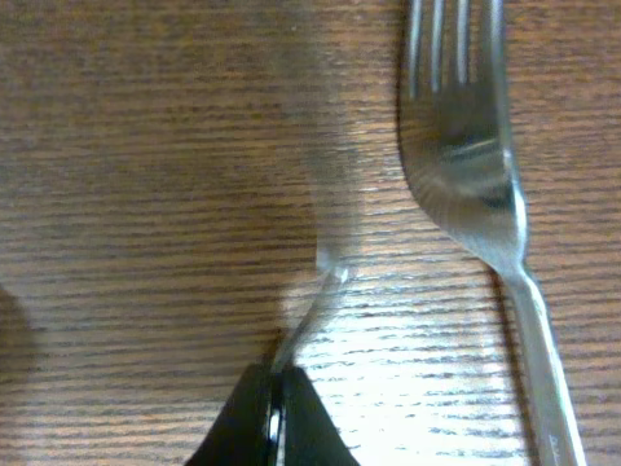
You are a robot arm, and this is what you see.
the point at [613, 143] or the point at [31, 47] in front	point at [31, 47]
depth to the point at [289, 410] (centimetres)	7.1
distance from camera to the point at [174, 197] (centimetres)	8.7
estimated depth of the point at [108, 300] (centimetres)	8.9
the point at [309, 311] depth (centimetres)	9.8
